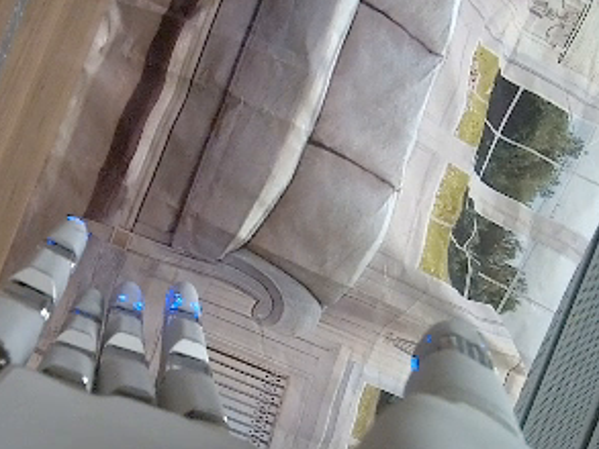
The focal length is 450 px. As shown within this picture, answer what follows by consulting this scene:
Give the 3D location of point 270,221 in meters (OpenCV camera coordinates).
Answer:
(-0.043, -0.003, 0.616)

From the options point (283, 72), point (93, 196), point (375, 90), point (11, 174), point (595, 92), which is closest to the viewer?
point (11, 174)

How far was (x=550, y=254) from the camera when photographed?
33.66 inches

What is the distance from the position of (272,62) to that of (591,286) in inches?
51.57

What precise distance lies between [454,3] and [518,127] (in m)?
0.222

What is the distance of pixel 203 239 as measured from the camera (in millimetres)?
593

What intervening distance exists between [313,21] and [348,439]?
21.71 inches

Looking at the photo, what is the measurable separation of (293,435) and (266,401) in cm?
6.4

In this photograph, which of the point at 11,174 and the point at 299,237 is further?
the point at 299,237

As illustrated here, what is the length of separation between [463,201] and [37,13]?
23.66 inches

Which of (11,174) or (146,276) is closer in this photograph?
(11,174)

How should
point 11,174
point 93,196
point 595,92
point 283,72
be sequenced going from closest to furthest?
point 11,174, point 93,196, point 283,72, point 595,92

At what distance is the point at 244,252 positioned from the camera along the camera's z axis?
2.030 ft

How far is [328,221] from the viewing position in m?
0.637

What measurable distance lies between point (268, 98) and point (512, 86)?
43.4 centimetres

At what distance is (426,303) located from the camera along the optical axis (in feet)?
2.326

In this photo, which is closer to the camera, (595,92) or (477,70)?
(477,70)

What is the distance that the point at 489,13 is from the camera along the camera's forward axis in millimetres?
812

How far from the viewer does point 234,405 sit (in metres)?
0.647

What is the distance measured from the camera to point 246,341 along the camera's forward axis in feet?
2.184

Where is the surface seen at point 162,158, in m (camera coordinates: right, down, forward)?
(-0.177, -0.080, 0.574)

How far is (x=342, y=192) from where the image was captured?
2.102ft

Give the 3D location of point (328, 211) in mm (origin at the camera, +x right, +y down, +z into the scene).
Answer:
(30, -14, 635)
